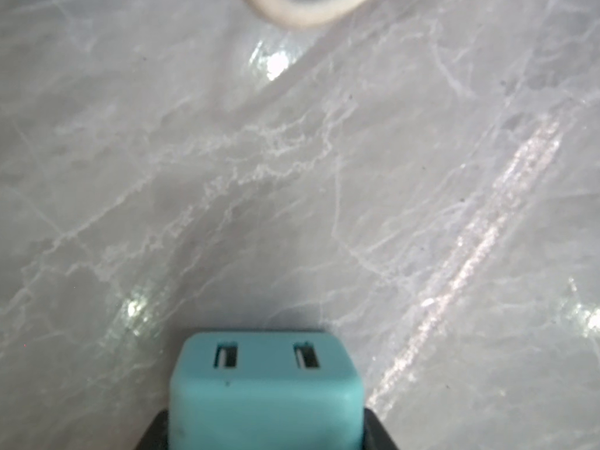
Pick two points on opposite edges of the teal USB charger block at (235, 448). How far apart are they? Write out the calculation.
Real size ≈ 3.8 cm
Edge pixels: (167, 448), (361, 448)
Apparent size = 361 − 167 = 194 px
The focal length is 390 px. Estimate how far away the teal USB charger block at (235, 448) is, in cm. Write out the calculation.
Distance from the camera = focal length × real size ÷ apparent size = 390 × 3.8 ÷ 194 = 7.6 cm
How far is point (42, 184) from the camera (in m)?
0.095
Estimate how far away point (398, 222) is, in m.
0.100
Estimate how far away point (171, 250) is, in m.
0.099
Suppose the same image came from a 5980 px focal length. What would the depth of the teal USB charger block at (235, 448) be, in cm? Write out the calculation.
Distance from the camera = focal length × real size ÷ apparent size = 5980 × 3.8 ÷ 194 = 117.1 cm
